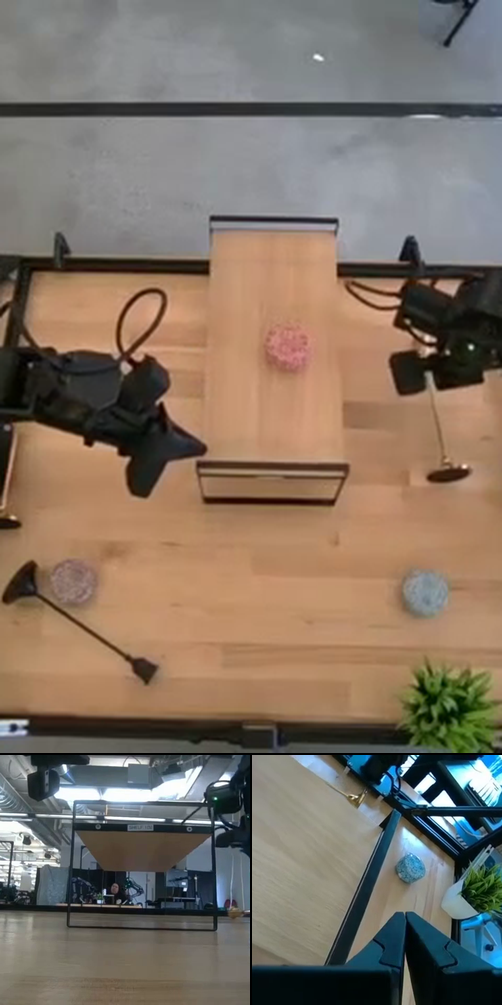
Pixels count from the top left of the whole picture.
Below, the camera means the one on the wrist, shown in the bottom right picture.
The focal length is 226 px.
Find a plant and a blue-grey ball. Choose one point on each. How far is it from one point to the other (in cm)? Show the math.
Plant: at (484, 885), depth ~ 46.3 cm
Blue-grey ball: at (410, 868), depth ~ 48.1 cm
Gap across the image ~ 15.6 cm
Depth gap = 48.1 - 46.3 = 1.8 cm
Straight-line distance = sqrt(gap across the image**2 + depth gap**2) = sqrt(15.6**2 + 1.8**2) = 15.7 cm
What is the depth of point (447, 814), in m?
0.599
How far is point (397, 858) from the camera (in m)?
0.530
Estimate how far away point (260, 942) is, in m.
0.155
